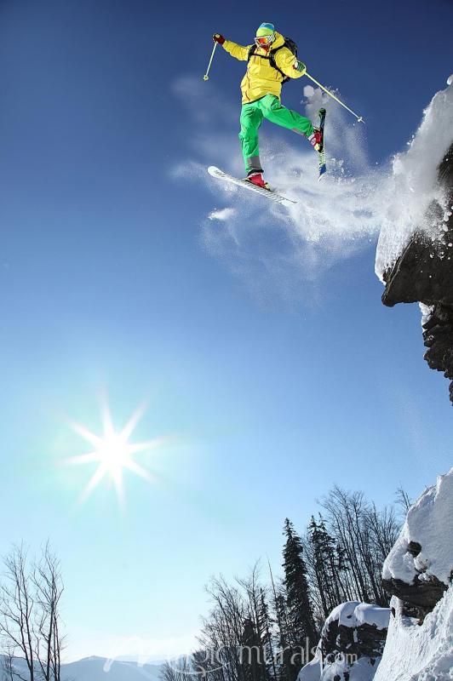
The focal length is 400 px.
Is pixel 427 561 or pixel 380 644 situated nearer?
pixel 427 561

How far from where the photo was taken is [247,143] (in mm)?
7613

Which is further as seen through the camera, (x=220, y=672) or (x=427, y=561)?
(x=220, y=672)

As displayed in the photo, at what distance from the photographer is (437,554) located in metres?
7.88

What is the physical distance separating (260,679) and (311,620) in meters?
11.4

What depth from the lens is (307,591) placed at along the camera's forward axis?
30.9m

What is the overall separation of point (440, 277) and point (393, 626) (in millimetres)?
8435

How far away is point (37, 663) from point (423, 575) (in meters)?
22.3

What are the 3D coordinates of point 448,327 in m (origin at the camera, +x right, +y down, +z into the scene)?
(4.31, -0.26, 7.83)

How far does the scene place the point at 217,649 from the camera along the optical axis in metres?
39.9

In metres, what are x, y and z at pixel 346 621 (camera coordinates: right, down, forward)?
(5.51, 12.87, 18.42)

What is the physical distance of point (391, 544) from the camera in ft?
134

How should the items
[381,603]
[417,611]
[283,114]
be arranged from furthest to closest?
[381,603]
[417,611]
[283,114]

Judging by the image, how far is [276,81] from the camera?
23.0 feet

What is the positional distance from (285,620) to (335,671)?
2234cm

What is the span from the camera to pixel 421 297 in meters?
6.69

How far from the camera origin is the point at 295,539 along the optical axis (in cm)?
3319

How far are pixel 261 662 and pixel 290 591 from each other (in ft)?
24.4

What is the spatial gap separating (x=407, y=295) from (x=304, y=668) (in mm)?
22692

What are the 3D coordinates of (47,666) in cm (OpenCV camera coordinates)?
(-801, 1459, 1800)

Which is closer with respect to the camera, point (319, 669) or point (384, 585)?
point (384, 585)

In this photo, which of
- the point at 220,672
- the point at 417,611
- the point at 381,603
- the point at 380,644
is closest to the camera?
the point at 417,611

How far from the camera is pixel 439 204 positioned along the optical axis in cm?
569
